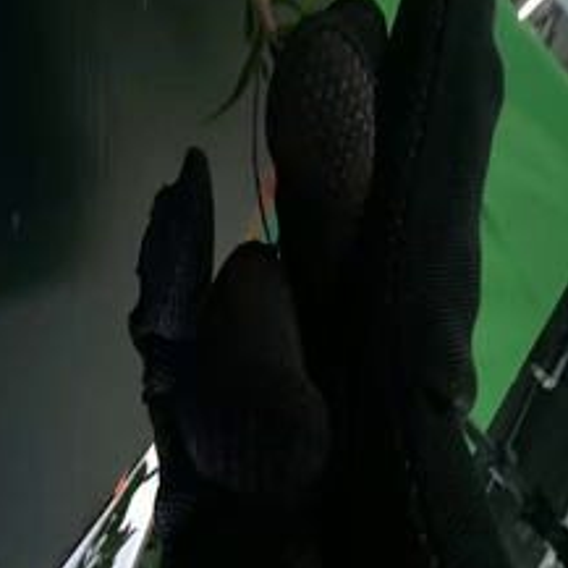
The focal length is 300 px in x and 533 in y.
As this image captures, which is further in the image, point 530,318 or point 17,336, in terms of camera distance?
point 530,318

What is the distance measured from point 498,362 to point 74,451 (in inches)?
54.76

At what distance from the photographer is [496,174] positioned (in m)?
1.011

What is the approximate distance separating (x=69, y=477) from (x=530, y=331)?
1.393 m

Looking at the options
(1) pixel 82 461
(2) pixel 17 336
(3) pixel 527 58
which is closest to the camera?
(2) pixel 17 336

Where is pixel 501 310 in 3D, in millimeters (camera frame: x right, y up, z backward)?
(820, -56, -1111)

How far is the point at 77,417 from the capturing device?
0.161m

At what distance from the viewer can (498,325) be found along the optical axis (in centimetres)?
112.8

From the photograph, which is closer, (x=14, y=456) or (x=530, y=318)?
(x=14, y=456)

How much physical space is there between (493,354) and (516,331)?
9.3 cm

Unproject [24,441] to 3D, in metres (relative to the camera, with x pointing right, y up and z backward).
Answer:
(-0.118, -0.040, -0.133)

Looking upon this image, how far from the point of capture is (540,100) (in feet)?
2.998

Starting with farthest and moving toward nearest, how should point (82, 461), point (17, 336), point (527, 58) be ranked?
1. point (527, 58)
2. point (82, 461)
3. point (17, 336)

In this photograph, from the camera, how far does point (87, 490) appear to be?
197 mm

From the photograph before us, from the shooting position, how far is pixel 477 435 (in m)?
0.476

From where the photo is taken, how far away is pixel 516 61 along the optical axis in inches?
35.91

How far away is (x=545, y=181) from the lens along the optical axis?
0.966 metres

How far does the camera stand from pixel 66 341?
137 millimetres

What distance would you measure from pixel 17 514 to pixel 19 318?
0.070 metres

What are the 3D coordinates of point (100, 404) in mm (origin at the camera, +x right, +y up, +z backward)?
(-112, -41, -179)

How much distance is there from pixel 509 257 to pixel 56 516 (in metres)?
1.302

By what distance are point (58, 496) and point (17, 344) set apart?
0.082 metres

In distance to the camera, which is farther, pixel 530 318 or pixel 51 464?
pixel 530 318
